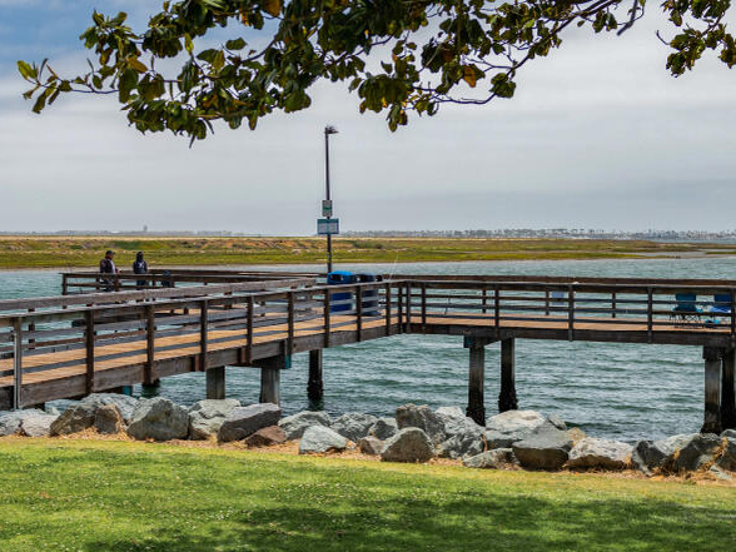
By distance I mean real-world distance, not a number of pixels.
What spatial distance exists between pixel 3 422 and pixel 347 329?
26.9ft

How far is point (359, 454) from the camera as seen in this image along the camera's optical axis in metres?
14.7

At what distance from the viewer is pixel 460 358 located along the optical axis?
38.1 meters

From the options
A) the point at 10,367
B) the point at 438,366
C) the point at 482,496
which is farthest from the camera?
the point at 438,366

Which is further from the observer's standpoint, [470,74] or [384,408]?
[384,408]

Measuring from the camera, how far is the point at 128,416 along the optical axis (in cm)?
1880

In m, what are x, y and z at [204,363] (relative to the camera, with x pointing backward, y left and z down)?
(-18.30, 2.82, 1.51)

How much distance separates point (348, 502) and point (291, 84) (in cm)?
381

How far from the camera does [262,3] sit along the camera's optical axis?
21.6 feet

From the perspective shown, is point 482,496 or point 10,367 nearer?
point 482,496

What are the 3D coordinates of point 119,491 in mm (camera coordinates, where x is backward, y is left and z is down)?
(-8871, 2090, 1813)

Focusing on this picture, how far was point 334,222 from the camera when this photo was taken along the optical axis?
122ft

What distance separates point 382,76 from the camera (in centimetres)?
672

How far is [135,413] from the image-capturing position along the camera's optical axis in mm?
15627

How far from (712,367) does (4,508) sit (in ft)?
59.4

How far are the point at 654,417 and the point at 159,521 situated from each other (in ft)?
61.8

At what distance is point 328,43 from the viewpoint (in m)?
6.81

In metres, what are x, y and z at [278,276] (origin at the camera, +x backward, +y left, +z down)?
(-29.71, 2.50, 0.00)

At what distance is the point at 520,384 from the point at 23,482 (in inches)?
905

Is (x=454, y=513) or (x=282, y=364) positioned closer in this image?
(x=454, y=513)

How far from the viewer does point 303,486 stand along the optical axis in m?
9.53

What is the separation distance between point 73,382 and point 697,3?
9591mm

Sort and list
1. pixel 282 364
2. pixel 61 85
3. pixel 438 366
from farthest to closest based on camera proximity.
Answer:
1. pixel 438 366
2. pixel 282 364
3. pixel 61 85
